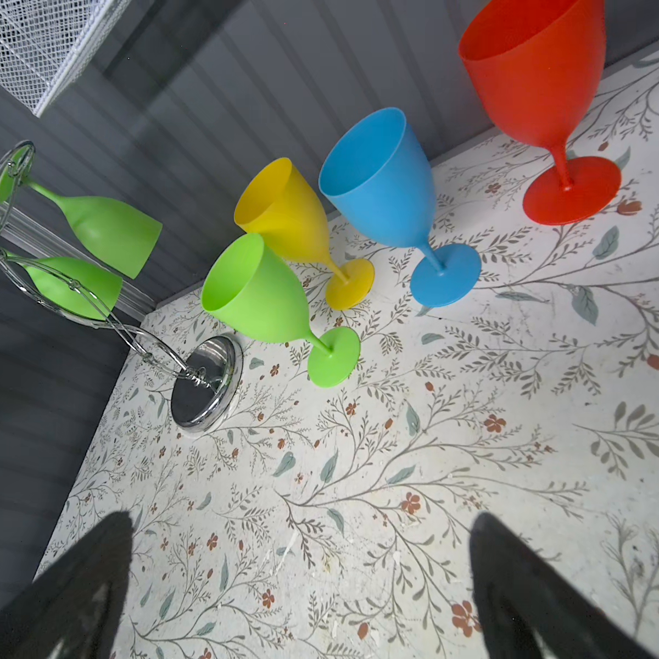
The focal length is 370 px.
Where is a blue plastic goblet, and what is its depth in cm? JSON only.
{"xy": [369, 195], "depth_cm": 27.8}
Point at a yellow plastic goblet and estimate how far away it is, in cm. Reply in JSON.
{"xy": [277, 209], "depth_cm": 35.9}
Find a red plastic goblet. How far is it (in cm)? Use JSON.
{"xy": [530, 46], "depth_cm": 22.8}
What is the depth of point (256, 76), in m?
0.480
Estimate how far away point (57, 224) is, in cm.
77.6
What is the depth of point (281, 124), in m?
0.526
